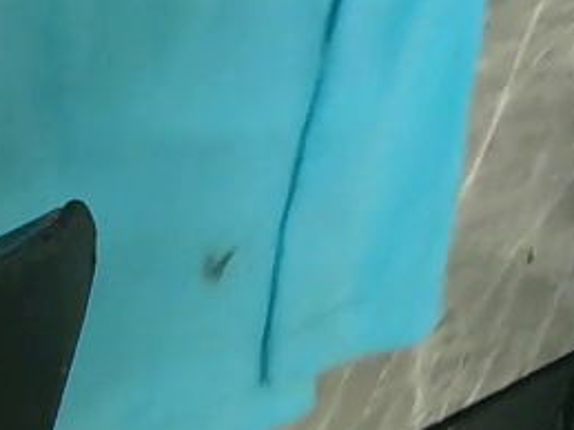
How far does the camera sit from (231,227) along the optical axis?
27.3 centimetres

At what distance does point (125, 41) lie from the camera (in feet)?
0.739

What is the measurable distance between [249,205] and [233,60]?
46 mm

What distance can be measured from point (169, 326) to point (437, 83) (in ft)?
0.421

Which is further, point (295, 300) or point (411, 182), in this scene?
point (411, 182)

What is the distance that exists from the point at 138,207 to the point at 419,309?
0.137 metres

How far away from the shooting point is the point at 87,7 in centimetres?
21.4

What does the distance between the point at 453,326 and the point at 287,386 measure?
0.368ft

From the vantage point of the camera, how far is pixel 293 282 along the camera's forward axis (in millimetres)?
295

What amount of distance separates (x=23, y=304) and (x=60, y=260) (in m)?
0.015

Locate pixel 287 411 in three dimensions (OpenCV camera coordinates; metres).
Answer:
(0.001, 0.068, 0.311)

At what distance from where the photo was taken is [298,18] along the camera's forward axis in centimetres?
26.6

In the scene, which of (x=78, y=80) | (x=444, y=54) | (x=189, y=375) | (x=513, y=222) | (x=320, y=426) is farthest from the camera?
(x=513, y=222)

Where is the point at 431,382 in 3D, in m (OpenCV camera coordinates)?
(0.065, 0.075, 0.395)

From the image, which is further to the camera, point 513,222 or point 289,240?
point 513,222

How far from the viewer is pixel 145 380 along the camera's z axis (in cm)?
26.7

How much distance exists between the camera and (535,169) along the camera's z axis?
39.9 centimetres

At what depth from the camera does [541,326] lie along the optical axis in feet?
1.499

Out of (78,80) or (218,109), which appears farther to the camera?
(218,109)

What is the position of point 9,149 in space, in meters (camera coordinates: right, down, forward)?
(-0.066, -0.016, 0.213)

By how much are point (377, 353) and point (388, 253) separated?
54 mm

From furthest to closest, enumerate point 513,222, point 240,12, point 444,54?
point 513,222
point 444,54
point 240,12

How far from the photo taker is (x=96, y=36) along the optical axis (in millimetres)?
219
